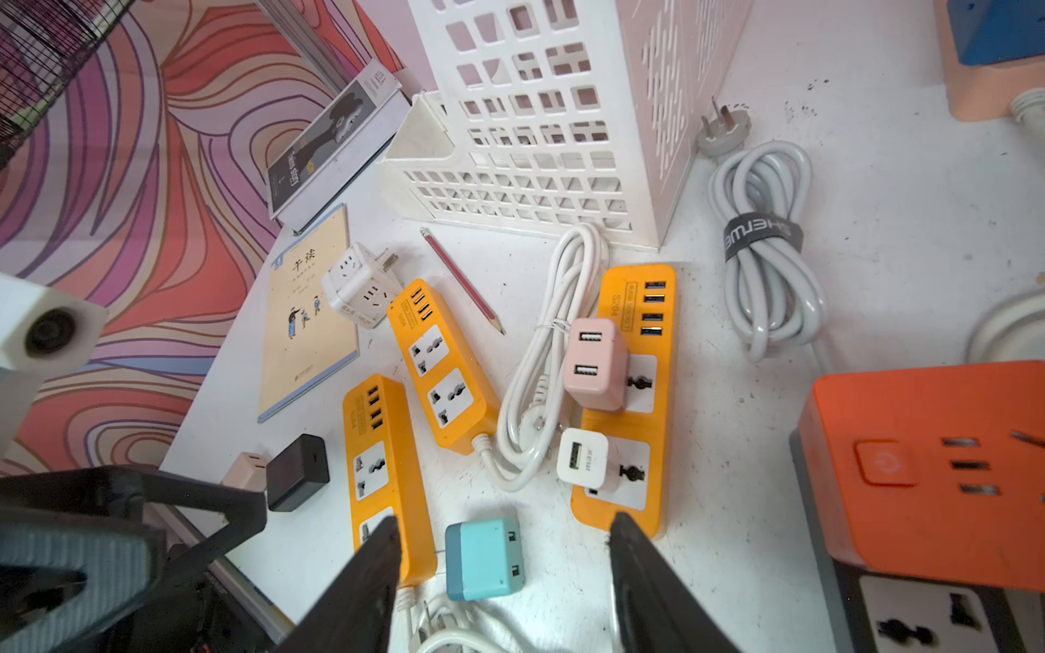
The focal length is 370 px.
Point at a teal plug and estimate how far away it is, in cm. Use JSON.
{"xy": [484, 545], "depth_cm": 23.6}
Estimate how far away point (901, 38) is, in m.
0.270
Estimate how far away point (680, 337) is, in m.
0.255
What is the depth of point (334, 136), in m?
0.572
